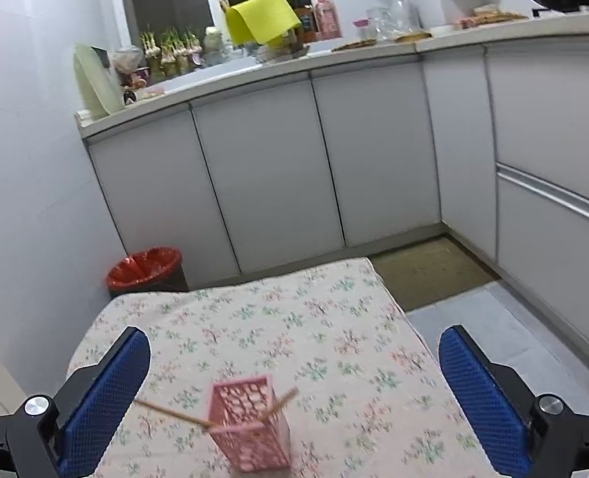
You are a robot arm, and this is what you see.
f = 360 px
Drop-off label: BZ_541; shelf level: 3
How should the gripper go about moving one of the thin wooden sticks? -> Pinch it gently around the middle.
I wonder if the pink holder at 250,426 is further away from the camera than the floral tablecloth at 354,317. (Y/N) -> N.
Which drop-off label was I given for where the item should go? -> The drop-off label is BZ_541.
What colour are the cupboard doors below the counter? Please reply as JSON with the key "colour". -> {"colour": "white"}
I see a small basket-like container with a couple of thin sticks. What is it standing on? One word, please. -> Table
